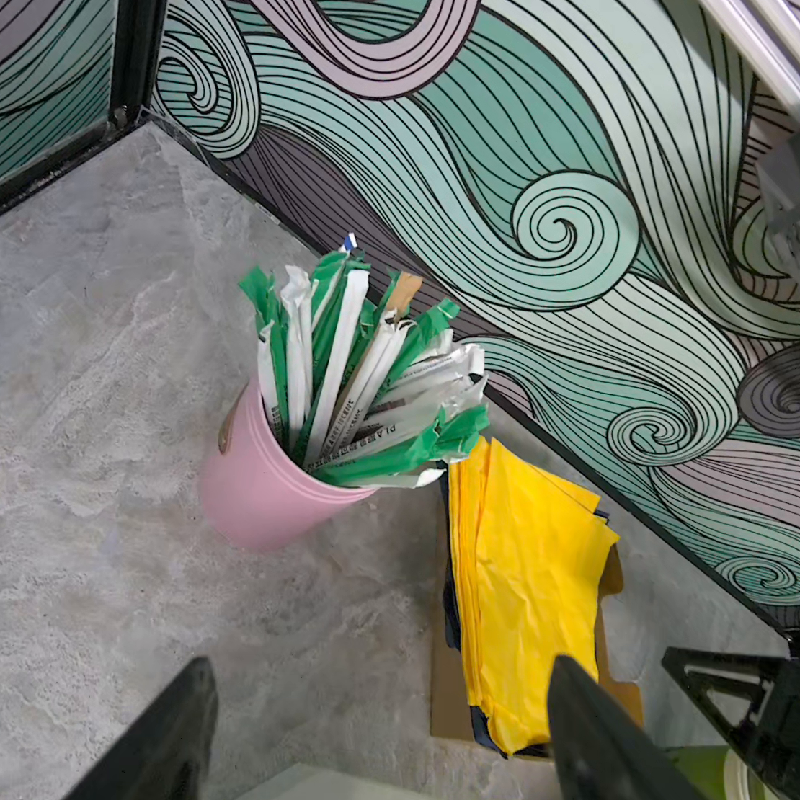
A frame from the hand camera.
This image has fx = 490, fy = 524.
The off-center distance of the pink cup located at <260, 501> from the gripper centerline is 7.6 centimeters to the left.
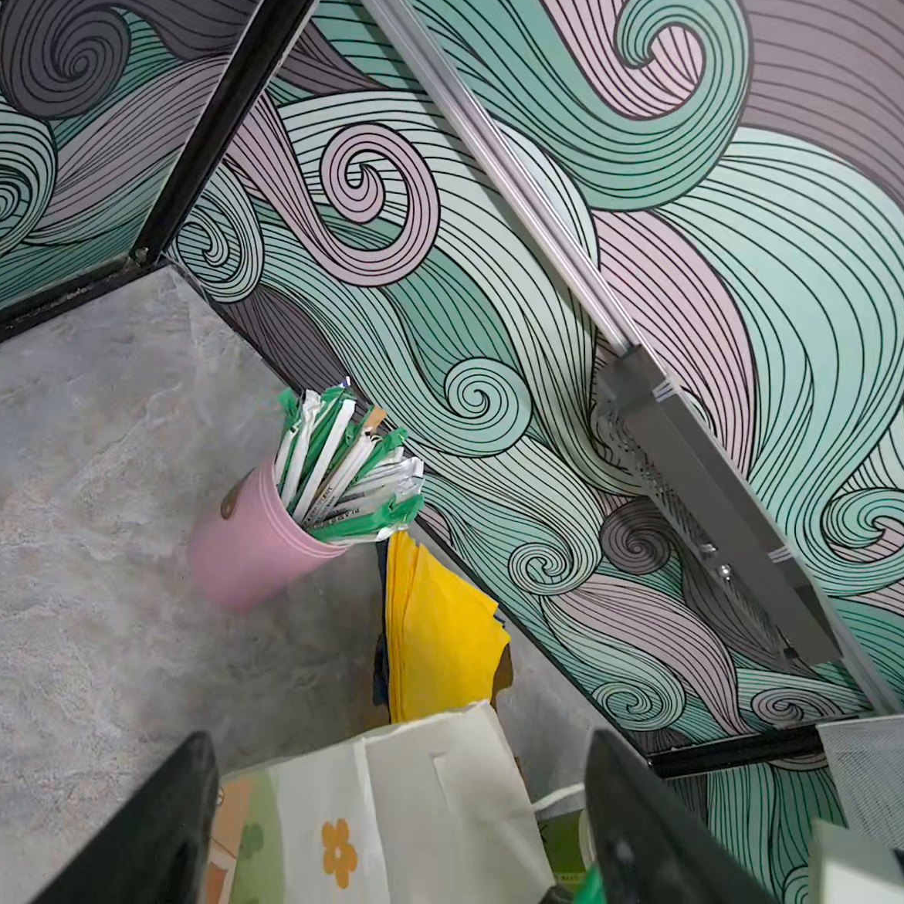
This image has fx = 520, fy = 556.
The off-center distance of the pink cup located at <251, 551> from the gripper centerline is 12.8 centimeters to the left.
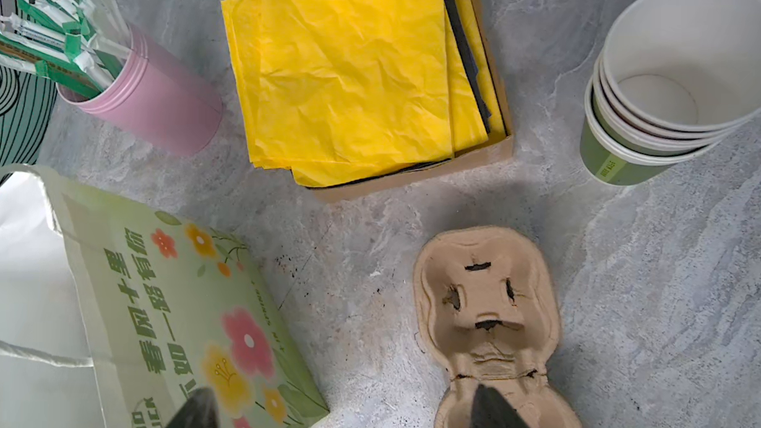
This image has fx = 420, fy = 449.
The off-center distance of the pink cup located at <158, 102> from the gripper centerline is 20.1 centimeters to the left.
